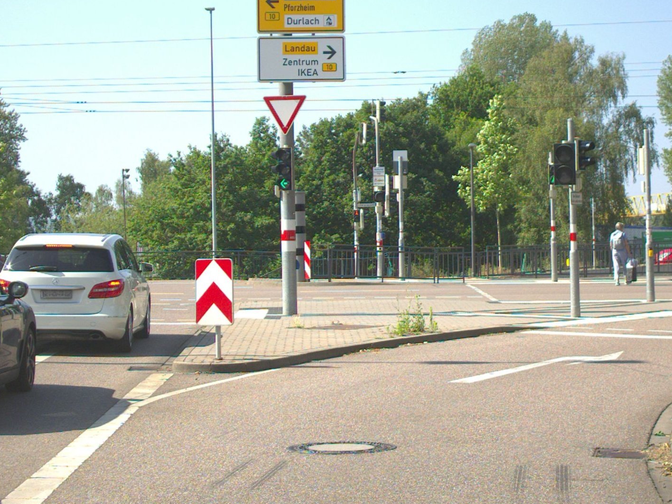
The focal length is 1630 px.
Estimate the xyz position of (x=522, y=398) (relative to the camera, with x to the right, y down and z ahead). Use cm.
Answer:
(176, 137, 1535)

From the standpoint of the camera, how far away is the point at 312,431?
12880 mm

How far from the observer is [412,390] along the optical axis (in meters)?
16.2

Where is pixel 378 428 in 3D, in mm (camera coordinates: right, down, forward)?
(344, 1405, 13029)

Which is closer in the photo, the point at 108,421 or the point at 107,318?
the point at 108,421

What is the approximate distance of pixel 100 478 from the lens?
34.0 ft

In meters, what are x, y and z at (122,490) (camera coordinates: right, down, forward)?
(-1.30, 1.44, 9.86)

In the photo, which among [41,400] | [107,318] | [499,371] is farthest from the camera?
[107,318]

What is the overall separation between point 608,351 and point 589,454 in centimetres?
1024

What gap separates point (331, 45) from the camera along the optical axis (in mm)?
30464

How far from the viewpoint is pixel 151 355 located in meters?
20.5

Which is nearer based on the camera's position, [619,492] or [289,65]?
[619,492]

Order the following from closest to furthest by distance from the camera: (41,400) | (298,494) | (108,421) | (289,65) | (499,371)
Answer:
(298,494) → (108,421) → (41,400) → (499,371) → (289,65)

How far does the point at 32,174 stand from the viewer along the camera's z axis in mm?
74368

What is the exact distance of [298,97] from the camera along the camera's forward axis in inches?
1206

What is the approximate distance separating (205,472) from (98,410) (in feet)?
12.6

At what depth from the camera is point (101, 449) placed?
465 inches

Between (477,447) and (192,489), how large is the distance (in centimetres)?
278

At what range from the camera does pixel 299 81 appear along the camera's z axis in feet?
100.0

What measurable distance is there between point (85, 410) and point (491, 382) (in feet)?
15.2

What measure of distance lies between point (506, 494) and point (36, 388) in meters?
7.21

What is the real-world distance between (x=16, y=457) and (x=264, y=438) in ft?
6.47

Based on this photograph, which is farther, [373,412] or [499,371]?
[499,371]
